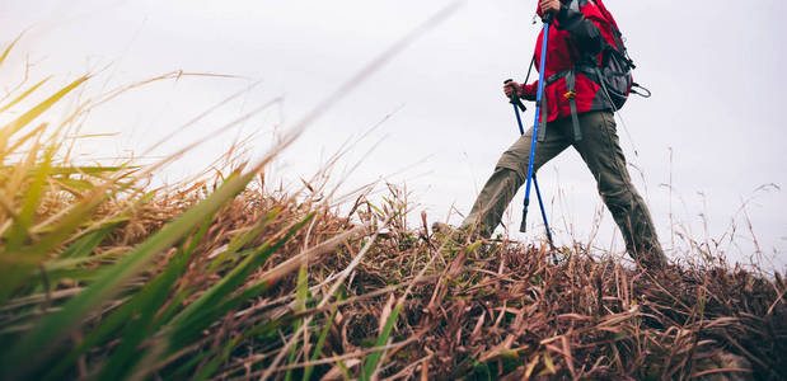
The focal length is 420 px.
**Question:** Say the depth of the point at 591,53. In feet, please. Use a full sentence.
**Answer:** The point at 591,53 appears at a camera distance of 7.1 ft.

**Question:** Of the point at 65,321 and the khaki hiking pants, which is a longer way from the camera? Use a full sentence.
**Answer:** Comparing the khaki hiking pants and the point at 65,321, the more distant object is the khaki hiking pants.

**Question:** For this image, determine the depth of the point at 656,297. In feet, please. Tell me briefly.
**Answer:** The point at 656,297 is at a depth of 4.7 ft.

**Question:** How far does the camera sit from the point at 602,150? In feet, please. Use a full sentence.
**Answer:** Seen from the camera, the point at 602,150 lies at a depth of 7.0 ft.

**Question:** Tell me the distance between the point at 602,150 and the point at 65,321. In feet, please. Use a full sentence.
**Answer:** Measured in 3D, the distance from the point at 602,150 to the point at 65,321 is 7.2 ft.

